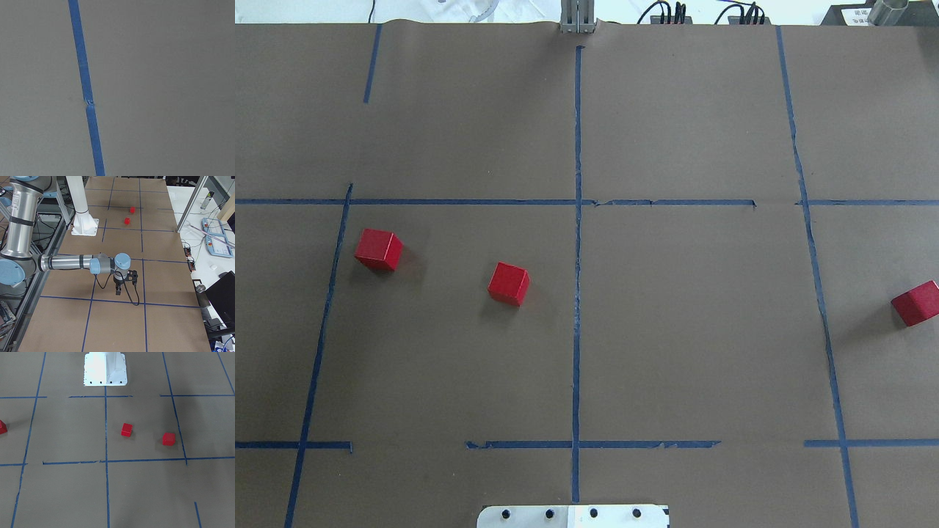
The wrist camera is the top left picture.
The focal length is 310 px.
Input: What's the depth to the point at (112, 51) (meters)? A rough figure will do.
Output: 0.33 m.
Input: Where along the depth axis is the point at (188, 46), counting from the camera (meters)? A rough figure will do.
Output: 0.33 m.
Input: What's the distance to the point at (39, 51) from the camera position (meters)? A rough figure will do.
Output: 0.33 m.
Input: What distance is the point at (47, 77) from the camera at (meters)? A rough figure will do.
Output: 0.34 m.
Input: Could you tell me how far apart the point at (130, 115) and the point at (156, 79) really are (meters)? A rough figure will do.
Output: 0.05 m.
